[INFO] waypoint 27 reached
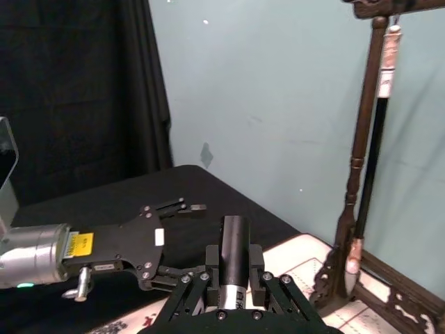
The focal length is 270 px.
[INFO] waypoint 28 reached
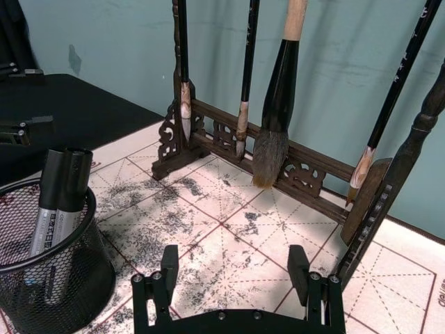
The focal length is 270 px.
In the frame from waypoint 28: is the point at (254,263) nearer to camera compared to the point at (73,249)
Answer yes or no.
no
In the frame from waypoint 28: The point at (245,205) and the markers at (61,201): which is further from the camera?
The farther one is the point at (245,205).
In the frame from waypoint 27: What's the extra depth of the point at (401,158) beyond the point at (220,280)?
Estimated 169 mm.
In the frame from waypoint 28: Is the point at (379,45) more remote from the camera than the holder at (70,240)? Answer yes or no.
yes
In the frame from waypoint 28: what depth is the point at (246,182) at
Approximately 374 mm.
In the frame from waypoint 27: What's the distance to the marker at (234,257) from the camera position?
Roughly 158 mm from the viewpoint.
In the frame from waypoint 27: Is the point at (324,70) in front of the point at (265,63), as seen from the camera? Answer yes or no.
yes
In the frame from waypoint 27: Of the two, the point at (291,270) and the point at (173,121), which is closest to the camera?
The point at (291,270) is nearer.
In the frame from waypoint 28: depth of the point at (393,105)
The camera is 177 mm from the point at (393,105).
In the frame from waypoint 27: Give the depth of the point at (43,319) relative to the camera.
The camera is 351 mm from the point at (43,319).
